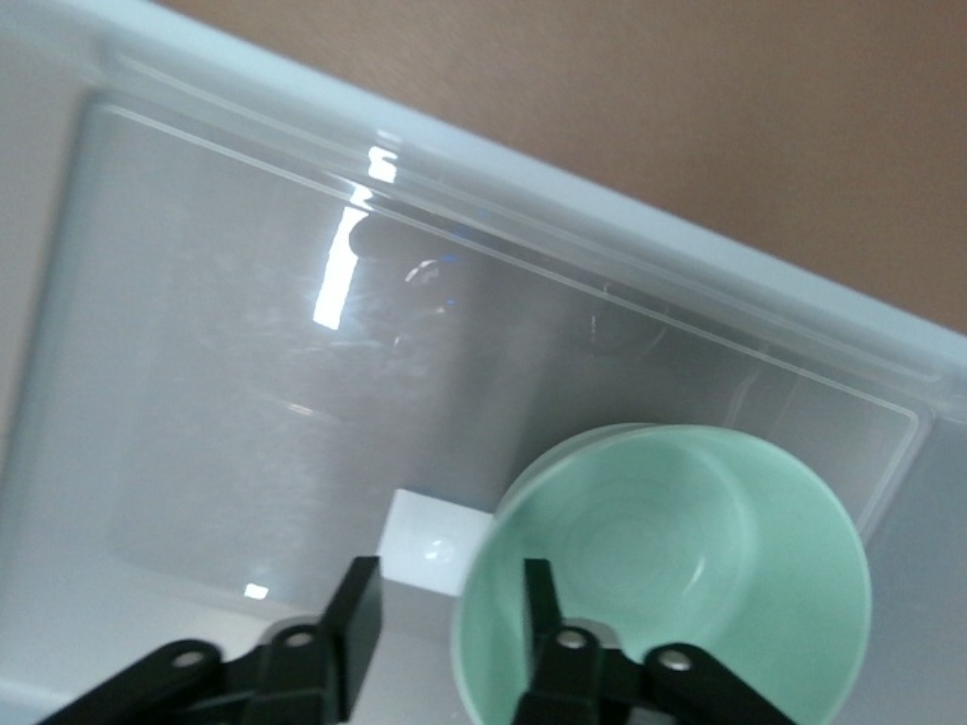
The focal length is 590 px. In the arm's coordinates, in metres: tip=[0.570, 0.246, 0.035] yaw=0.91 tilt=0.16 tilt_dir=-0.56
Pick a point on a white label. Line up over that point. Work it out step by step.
White label: at (431, 544)
Going straight down, the gripper lands at: (456, 513)
Error right in the image ≈ -0.009 m
Error up in the image ≈ -0.012 m
Image right, in the arm's axes = (cos(yaw), sin(yaw)) = (cos(0.91), sin(0.91)) = (0.614, 0.790)
Image up, in the arm's axes = (-sin(yaw), cos(yaw)) = (-0.790, 0.614)
Move = error right × image right + error up × image up = -0.009 × (0.614, 0.790) + (-0.012) × (-0.790, 0.614) = (0.004, -0.014) m
New position = tip + move = (0.570, 0.246) + (0.004, -0.014) = (0.574, 0.232) m
Length of the move = √(0.004² + (-0.014)²) = 0.015 m
Lined up before the move (within 0.02 m)? 0.015 < 0.02, so yes
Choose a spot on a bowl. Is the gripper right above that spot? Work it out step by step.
Bowl: at (680, 561)
Going straight down, the gripper lands at: (456, 513)
Error right in the image ≈ 0.083 m
Error up in the image ≈ -0.024 m
Image right, in the arm's axes = (cos(yaw), sin(yaw)) = (cos(0.91), sin(0.91)) = (0.614, 0.790)
Image up, in the arm's axes = (-sin(yaw), cos(yaw)) = (-0.790, 0.614)
Move = error right × image right + error up × image up = 0.083 × (0.614, 0.790) + (-0.024) × (-0.790, 0.614) = (0.070, 0.051) m
New position = tip + move = (0.570, 0.246) + (0.070, 0.051) = (0.640, 0.297) m
Length of the move = √(0.070² + 0.051²) = 0.087 m
Lined up (within 0.02 m)? 0.087 ≥ 0.02, so no
